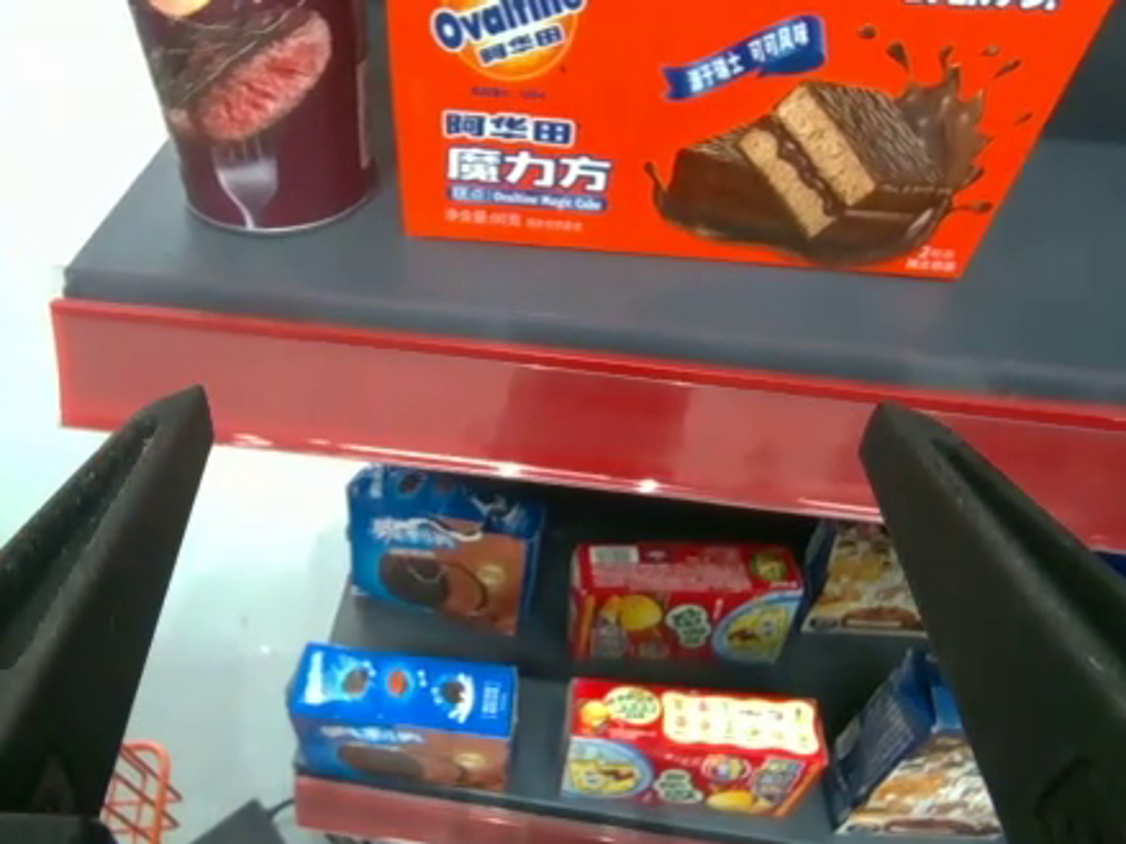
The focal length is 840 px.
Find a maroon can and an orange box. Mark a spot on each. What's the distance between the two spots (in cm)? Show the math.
Maroon can: at (255, 60), depth ≈ 23.2 cm
Orange box: at (781, 132), depth ≈ 22.5 cm
Difference in the image plane ≈ 14.5 cm
Depth difference = 23.2 - 22.5 = 0.7 cm
Total distance = √(difference in the image plane² + depth difference²) = √(14.5² + 0.7²) = 14.5 cm
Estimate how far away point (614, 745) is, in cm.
48.0
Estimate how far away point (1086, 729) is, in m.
0.081
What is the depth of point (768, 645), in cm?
57.1
